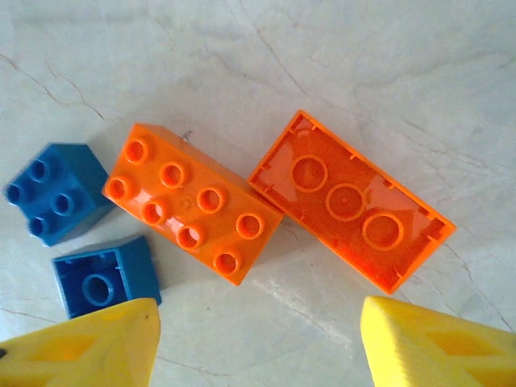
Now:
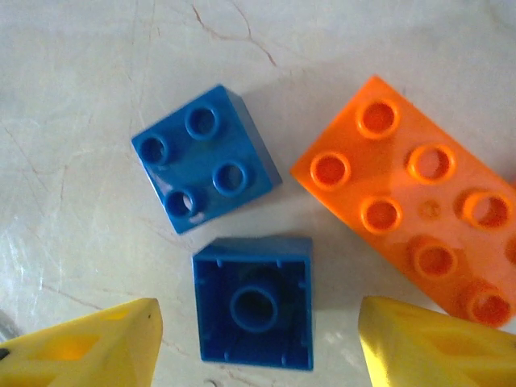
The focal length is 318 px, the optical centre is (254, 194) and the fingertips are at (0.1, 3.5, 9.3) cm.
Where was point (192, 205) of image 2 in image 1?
[46, 226]
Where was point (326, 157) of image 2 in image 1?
[114, 181]
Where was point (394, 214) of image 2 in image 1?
[160, 211]
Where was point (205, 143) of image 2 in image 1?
[46, 184]
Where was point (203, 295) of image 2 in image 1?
[65, 285]
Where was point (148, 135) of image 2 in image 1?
[10, 184]
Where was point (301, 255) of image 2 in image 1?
[115, 247]
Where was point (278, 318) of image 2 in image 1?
[115, 294]
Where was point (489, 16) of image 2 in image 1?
[223, 66]
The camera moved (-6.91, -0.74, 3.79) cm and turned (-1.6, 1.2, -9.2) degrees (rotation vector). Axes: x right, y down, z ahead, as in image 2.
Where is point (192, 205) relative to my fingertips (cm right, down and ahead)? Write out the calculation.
Match in image 1: (46, 226)
Lens distortion: small
With the camera's turn undone = (46, 226) rotated by (1.6, -1.2, 9.2) degrees = (35, 183)
Parallax in x = 35 − 192 = -157 px
Pixels from centre = 35 − 254 = -219 px
Depth = (focal length × move right − pixels from centre × move ahead) / parallax = (318 × (-6.91) − (-219) × 3.79) / (-157) = (-2197.38 − (-830.01)) / (-157) = -1367.37 / (-157) = 8.7 cm
Right of the camera = (x − centre x) × depth / focal length = (192 − 254) × 8.7 / 318 = -1.7 cm
Down from the camera = (y − centre y) × depth / focal length = (205 − 194) × 8.7 / 318 = 0.3 cm
Offset = (right, down, depth) − fingertips = (-1.7, 0.3, 8.7) − (0.1, 3.5, 9.3) = (-1.8, -3.2, -0.6) cm
Is that point where the fingertips would close? no
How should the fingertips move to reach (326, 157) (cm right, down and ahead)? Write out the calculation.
Match in image 1: (114, 181)
Lens distortion: small
With the camera's turn undone = (114, 181) rotated by (1.6, -1.2, 9.2) degrees = (110, 149)
Parallax in x = 110 − 326 = -216 px
Pixels from centre = 110 − 254 = -144 px
Depth = (focal length × move right − pixels from centre × move ahead) / parallax = (318 × (-6.91) − (-144) × 3.79) / (-216) = (-2197.38 − (-545.76)) / (-216) = -1651.62 / (-216) = 7.6 cm
Right of the camera = (x − centre x) × depth / focal length = (326 − 254) × 7.6 / 318 = 1.7 cm
Down from the camera = (y − centre y) × depth / focal length = (157 − 194) × 7.6 / 318 = -0.9 cm
Offset = (right, down, depth) − fingertips = (1.7, -0.9, 7.6) − (0.1, 3.5, 9.3) = (1.6, -4.4, -1.7) cm
Is that point where the fingertips would close? no
